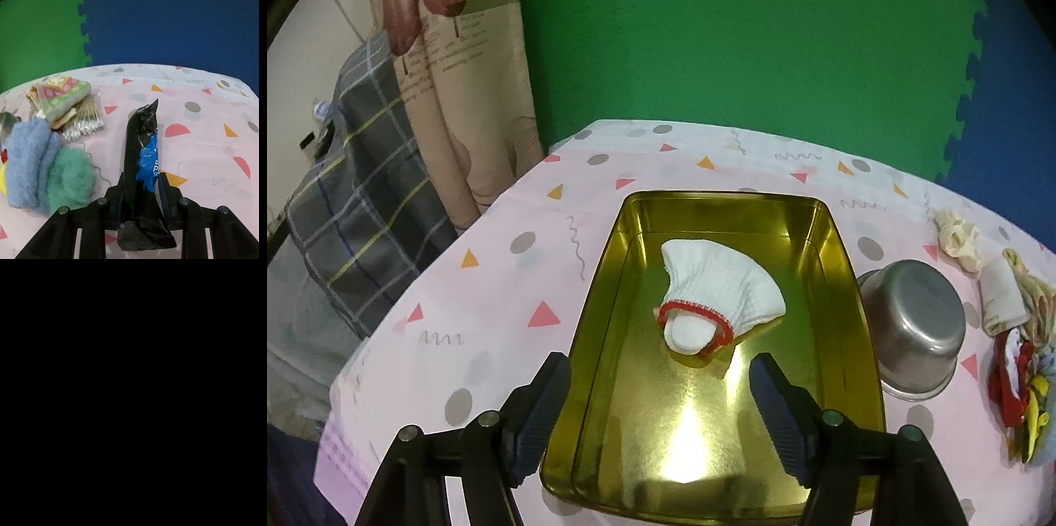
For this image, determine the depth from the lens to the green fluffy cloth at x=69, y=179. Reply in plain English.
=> 11.2cm from the camera.
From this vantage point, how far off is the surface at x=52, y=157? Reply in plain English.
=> It's about 12.7cm away.
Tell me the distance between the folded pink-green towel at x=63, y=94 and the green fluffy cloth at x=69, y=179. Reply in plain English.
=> Approximately 14.6cm.
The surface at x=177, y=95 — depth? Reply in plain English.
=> Somewhere near 24.5cm.
